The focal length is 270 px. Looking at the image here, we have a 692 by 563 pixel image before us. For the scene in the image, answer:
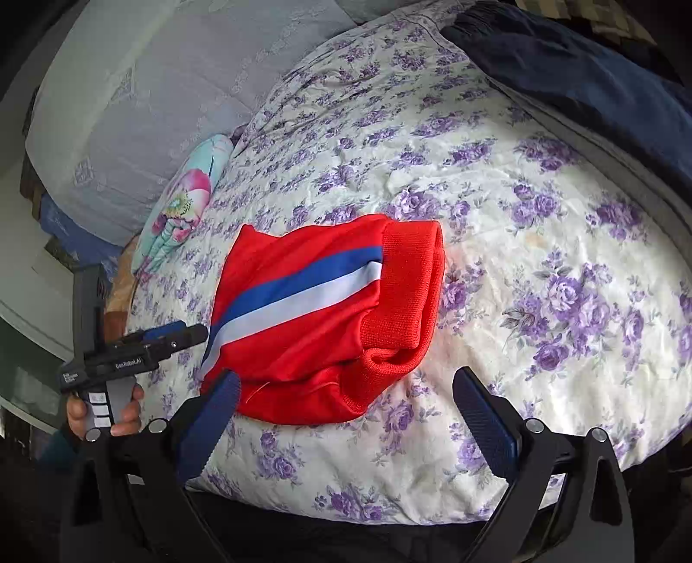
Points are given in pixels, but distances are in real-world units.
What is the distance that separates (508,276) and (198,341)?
0.26m

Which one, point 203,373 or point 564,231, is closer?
point 564,231

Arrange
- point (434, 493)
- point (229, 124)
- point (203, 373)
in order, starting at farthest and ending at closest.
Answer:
point (229, 124)
point (203, 373)
point (434, 493)

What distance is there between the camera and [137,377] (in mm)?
425

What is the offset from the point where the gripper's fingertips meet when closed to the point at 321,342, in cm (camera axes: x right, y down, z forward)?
(-1.8, -0.7, 3.8)

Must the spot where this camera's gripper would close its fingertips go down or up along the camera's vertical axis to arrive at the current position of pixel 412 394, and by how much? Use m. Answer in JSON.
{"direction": "down", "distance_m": 0.026}

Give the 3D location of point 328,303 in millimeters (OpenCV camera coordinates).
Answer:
(-14, 6, 184)

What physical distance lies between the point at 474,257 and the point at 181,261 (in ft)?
1.97

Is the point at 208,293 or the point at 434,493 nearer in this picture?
the point at 434,493

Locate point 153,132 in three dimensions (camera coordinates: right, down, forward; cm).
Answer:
(-72.1, -60.4, 64.7)

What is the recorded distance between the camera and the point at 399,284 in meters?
0.16

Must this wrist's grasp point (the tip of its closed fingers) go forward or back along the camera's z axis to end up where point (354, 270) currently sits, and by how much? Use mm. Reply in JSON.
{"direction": "forward", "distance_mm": 50}

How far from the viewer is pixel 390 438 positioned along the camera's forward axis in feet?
0.49

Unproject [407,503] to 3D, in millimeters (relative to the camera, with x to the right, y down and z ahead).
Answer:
(36, 128, 124)

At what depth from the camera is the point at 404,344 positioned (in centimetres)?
13.9

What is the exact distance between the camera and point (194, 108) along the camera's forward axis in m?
0.63

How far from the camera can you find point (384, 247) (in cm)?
17.3

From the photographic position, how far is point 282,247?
225mm

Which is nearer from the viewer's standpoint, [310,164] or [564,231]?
[564,231]

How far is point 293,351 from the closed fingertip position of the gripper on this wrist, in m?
0.06

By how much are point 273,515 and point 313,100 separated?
2.709ft

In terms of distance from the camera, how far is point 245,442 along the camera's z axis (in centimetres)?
19.7

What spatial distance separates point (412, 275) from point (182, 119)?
1006mm

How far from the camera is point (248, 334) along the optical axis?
213 millimetres

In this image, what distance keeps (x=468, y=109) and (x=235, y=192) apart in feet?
1.75

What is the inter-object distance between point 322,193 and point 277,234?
8.1cm

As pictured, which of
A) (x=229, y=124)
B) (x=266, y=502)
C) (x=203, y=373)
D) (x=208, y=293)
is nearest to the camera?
(x=266, y=502)
